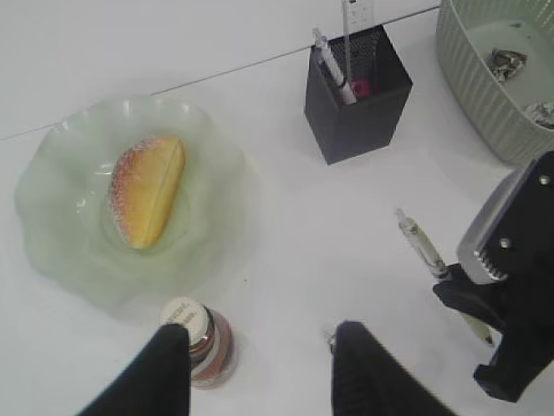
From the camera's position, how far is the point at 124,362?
516 mm

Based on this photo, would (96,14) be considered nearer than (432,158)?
No

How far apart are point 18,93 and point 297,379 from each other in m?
0.44

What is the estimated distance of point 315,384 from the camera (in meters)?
0.51

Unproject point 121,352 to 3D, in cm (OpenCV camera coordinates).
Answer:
(-14.5, 13.5, 51.9)

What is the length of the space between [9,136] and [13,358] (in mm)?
243

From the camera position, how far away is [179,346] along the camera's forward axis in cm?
10.4

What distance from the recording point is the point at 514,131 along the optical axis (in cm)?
53.9

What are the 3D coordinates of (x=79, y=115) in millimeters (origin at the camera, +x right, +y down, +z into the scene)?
(-198, -93, 558)

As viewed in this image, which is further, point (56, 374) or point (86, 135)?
point (86, 135)

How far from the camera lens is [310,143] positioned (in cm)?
60.9

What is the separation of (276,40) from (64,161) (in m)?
0.28

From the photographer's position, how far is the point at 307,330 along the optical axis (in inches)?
20.81

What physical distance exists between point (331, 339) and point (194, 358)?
167mm

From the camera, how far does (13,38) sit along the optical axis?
66.7 cm

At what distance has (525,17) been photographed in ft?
2.19

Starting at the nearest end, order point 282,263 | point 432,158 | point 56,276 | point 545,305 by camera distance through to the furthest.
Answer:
point 545,305 < point 56,276 < point 282,263 < point 432,158
